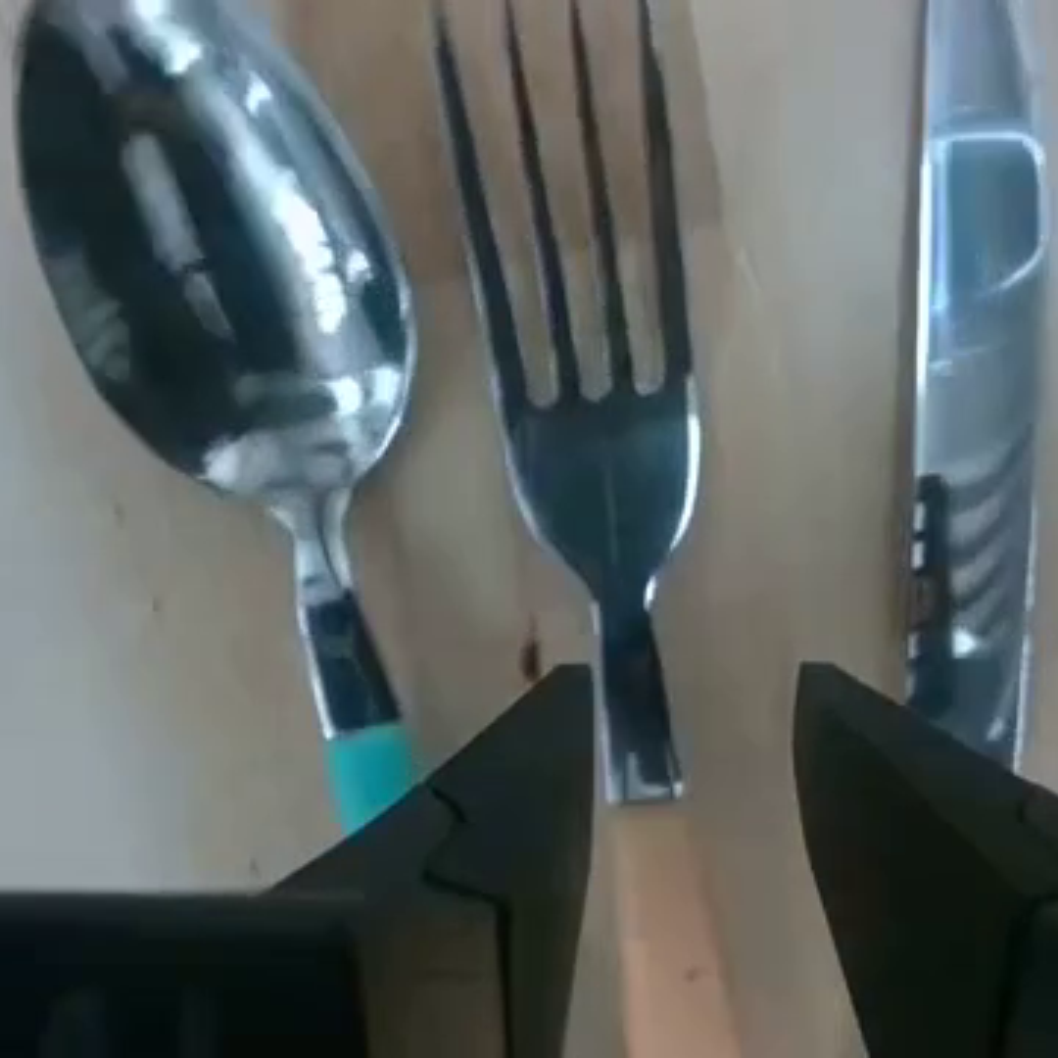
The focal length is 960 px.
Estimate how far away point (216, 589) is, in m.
0.122
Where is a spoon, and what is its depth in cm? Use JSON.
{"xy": [221, 236], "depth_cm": 9.8}
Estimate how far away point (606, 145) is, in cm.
11.1
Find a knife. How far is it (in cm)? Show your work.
Pixel: (974, 354)
Edges: (914, 381), (1040, 384)
Span in the image = √((1040 - 914)² + (384 - 381)²) = 126 px
True span ≈ 1.5 cm
Distance from the camera = focal length · true span / span in the image = 960 · 1.5 / 126 = 11.4 cm
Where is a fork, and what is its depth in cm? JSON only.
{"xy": [606, 495], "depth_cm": 11.5}
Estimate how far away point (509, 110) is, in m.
0.110
